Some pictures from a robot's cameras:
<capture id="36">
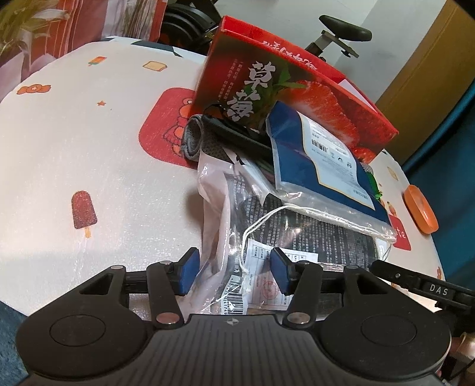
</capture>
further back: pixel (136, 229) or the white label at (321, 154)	white label at (321, 154)
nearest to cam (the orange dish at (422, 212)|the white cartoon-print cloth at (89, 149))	white cartoon-print cloth
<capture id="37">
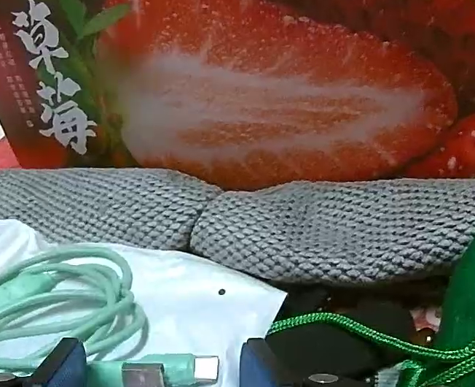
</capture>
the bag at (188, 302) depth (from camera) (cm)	19.1
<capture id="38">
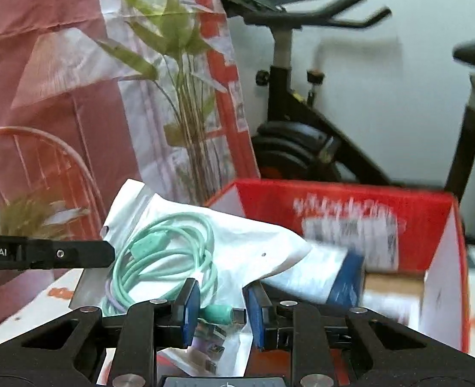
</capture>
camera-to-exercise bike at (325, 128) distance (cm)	91.6
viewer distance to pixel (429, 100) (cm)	91.1
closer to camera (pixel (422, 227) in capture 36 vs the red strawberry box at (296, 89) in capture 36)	red strawberry box at (296, 89) in capture 36
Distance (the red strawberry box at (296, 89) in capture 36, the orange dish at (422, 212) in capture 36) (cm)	44.1
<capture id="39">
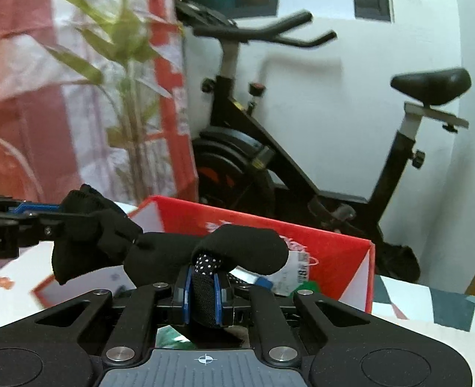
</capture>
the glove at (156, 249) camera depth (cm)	16.0
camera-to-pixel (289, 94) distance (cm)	103.0
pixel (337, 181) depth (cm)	107.3
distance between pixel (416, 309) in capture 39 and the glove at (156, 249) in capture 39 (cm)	39.5
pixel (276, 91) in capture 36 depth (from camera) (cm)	23.8
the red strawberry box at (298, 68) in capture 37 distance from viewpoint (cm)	20.2
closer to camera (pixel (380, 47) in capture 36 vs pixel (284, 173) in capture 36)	pixel (284, 173) in capture 36
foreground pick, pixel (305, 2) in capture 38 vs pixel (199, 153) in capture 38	pixel (199, 153) in capture 38
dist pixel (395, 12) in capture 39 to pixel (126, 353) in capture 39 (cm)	111.0
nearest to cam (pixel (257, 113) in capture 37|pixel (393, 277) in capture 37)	pixel (393, 277) in capture 37
